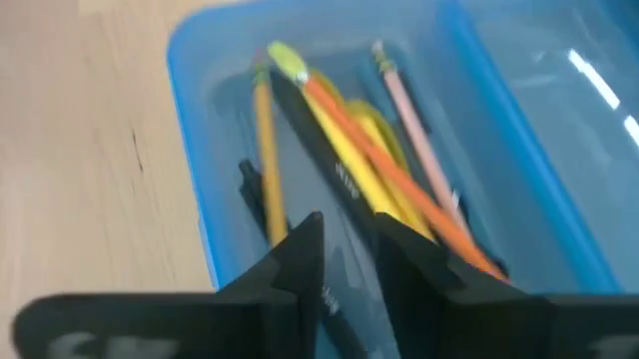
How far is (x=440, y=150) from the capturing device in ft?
0.59

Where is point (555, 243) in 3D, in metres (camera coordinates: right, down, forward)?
(0.116, 0.032, 0.158)

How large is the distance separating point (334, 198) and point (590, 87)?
0.574ft

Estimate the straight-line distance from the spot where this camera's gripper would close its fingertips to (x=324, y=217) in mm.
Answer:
55

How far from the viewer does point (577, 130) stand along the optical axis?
0.19 meters

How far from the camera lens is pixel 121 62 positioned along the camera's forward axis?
183mm

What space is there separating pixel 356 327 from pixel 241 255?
0.06 meters

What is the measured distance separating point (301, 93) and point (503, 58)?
0.13 m

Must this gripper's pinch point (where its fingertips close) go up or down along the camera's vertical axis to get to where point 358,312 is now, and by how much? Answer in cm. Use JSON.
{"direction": "down", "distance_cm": 4.4}

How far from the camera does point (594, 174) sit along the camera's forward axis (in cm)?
18.1

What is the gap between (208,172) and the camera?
165 mm

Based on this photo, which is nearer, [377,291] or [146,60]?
[377,291]

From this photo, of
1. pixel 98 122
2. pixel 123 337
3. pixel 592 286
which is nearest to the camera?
pixel 123 337

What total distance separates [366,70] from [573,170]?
129 millimetres

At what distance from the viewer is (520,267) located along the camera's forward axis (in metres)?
0.16

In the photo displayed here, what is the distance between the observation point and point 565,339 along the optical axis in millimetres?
36

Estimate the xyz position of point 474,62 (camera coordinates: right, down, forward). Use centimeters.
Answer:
(8.0, -6.0, 16.4)

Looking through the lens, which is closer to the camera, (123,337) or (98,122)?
(123,337)

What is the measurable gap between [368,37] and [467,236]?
124 millimetres

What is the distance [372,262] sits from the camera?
16.0cm

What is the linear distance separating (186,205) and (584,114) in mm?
233

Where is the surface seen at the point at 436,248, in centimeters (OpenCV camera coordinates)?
(2.8, 1.7, 7.7)

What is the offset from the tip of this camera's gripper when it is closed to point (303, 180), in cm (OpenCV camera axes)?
(-1.9, -1.8, 6.0)

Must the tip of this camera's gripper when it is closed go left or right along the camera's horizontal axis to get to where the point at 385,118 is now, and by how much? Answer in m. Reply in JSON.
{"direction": "right", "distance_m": 0.027}

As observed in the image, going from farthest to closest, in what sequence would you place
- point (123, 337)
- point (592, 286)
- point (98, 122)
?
1. point (98, 122)
2. point (592, 286)
3. point (123, 337)

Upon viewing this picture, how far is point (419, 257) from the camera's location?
0.07 m

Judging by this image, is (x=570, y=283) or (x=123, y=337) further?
(x=570, y=283)
